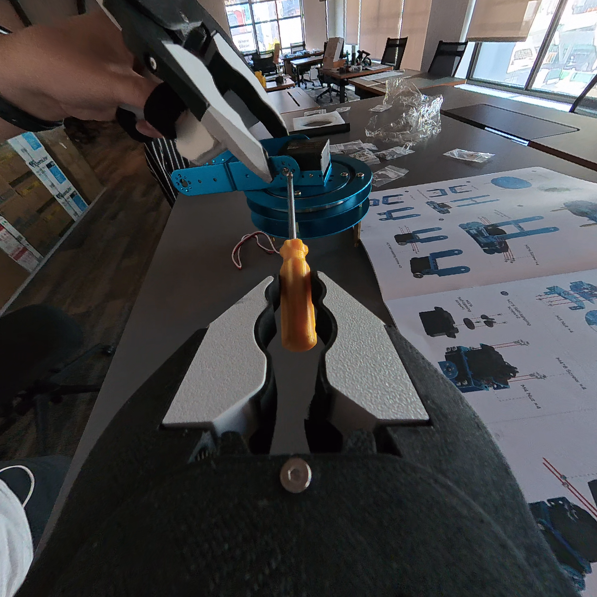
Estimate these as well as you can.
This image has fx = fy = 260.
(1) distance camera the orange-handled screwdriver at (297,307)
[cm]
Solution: ~12.9 centimetres.
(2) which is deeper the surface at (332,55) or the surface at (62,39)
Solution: The surface at (332,55).
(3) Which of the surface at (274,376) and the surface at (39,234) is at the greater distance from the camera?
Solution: The surface at (39,234).
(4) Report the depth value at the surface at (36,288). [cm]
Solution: ~220.1 centimetres.
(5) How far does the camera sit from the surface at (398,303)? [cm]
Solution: ~21.7 centimetres.
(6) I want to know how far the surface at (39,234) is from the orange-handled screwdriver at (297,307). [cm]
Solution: ~350.1 centimetres.
